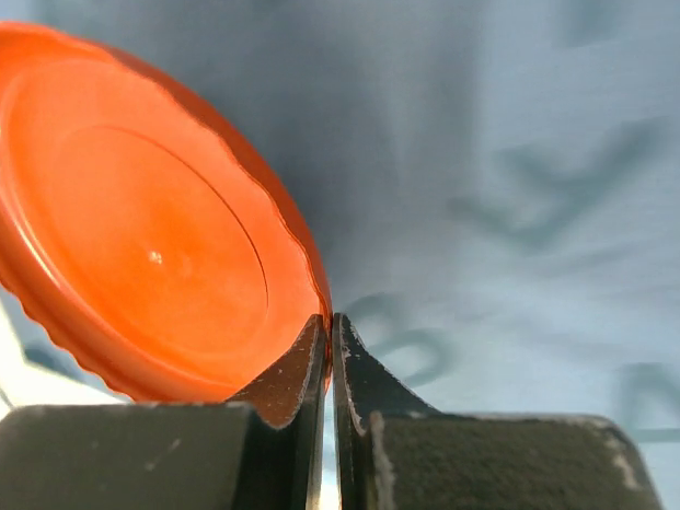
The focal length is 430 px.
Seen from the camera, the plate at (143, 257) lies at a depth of 7.4 inches.
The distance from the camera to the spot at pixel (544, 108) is 5.2 inches.
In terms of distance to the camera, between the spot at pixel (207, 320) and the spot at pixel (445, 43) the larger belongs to the spot at pixel (207, 320).
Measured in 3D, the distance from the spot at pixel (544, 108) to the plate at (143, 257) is 6.5 inches.
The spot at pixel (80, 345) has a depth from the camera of 8.3 inches.
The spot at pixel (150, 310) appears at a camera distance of 8.0 inches.
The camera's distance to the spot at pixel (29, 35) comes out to 5.3 inches.
